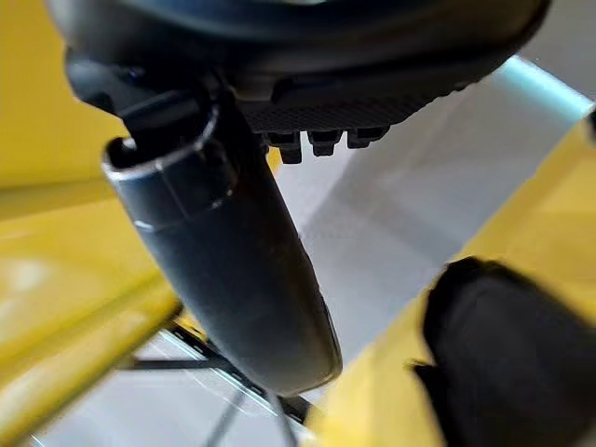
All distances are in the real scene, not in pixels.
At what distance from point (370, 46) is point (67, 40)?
4.7 cm

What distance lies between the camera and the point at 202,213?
5.0 cm

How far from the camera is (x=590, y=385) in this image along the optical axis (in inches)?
7.05

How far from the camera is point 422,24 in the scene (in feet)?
0.140

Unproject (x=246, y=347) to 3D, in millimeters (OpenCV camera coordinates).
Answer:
(-13, 29, 70)

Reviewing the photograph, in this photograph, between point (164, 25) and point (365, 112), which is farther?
point (365, 112)

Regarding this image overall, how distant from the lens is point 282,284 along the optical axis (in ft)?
0.207

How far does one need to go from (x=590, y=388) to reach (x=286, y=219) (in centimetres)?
24.7

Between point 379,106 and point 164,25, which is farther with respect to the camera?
point 379,106

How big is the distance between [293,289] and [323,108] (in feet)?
0.135

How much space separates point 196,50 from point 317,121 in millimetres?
32

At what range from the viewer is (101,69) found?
1.82 inches

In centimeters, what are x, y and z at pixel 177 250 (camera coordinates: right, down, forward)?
(-2.3, 0.4, 5.4)

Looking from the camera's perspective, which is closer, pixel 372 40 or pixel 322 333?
pixel 372 40

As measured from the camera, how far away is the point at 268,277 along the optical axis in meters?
0.061

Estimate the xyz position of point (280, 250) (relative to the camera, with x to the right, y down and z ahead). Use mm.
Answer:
(-4, 4, 61)

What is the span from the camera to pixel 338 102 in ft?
0.194

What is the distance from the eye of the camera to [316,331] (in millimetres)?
74

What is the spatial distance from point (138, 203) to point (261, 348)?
0.146 feet

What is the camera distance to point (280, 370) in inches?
2.96

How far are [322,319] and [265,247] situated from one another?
31 millimetres
